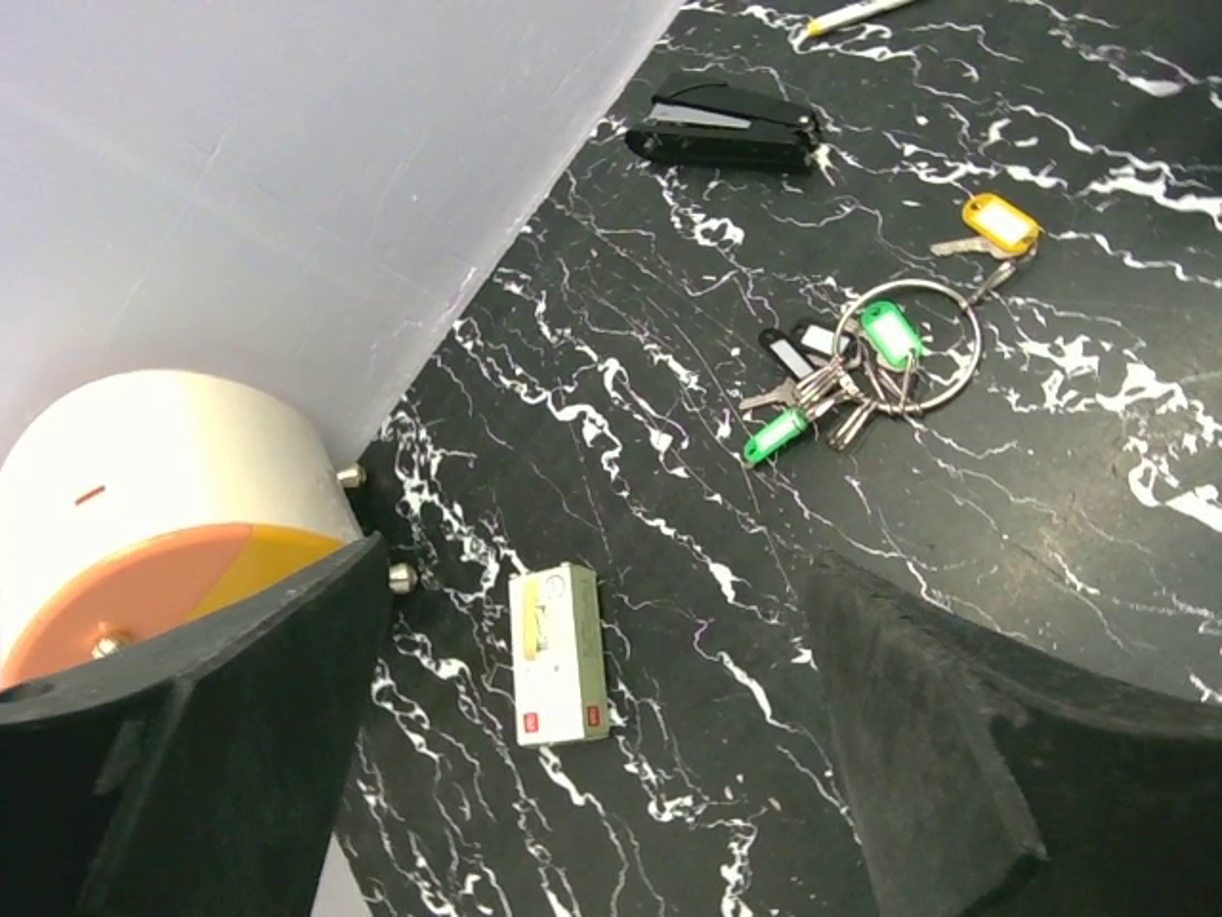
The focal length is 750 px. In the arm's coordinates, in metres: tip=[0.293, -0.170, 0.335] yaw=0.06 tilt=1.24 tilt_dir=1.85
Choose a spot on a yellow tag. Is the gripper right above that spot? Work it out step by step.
Yellow tag: pixel (995, 218)
Where the gripper would land: (899, 650)
Offset right in the image ≈ 0.083 m
Offset up in the image ≈ 0.241 m
Image right, in the arm's axes = (cos(yaw), sin(yaw)) = (cos(0.06), sin(0.06)) = (0.998, 0.060)
Image up, in the arm's axes = (-sin(yaw), cos(yaw)) = (-0.060, 0.998)
Move = offset right × image right + offset up × image up = 0.083 × (0.998, 0.060) + 0.241 × (-0.060, 0.998) = (0.068, 0.245) m
Goal = tip + move = (0.293, -0.170) + (0.068, 0.245) = (0.361, 0.075) m
Length of the move = √(0.068² + 0.245²) = 0.254 m
Lined up (within 0.02 m)? 0.254 ≥ 0.02, so no
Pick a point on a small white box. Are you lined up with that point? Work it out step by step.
Small white box: pixel (554, 602)
Where the gripper would land: (899, 650)
Offset right in the image ≈ -0.209 m
Offset up in the image ≈ 0.035 m
Image right, in the arm's axes = (cos(yaw), sin(yaw)) = (cos(0.06), sin(0.06)) = (0.998, 0.060)
Image up, in the arm's axes = (-sin(yaw), cos(yaw)) = (-0.060, 0.998)
Move = offset right × image right + offset up × image up = -0.209 × (0.998, 0.060) + 0.035 × (-0.060, 0.998) = (-0.211, 0.022) m
Goal = tip + move = (0.293, -0.170) + (-0.211, 0.022) = (0.082, -0.148) m
Length of the move = √((-0.211)² + 0.022²) = 0.212 m
Lined up (within 0.02 m)? 0.212 ≥ 0.02, so no
